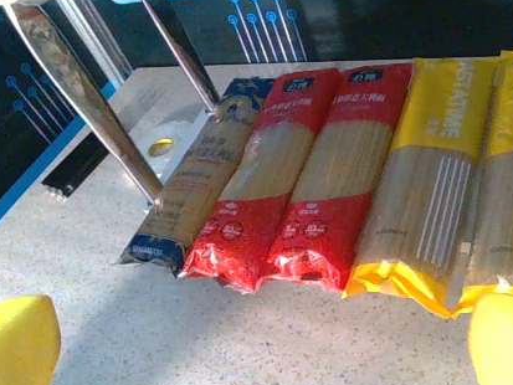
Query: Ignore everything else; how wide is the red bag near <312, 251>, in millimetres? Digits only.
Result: 72
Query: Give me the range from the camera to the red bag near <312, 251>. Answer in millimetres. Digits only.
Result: 393
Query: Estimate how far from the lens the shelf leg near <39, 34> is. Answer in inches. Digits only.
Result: 16.5
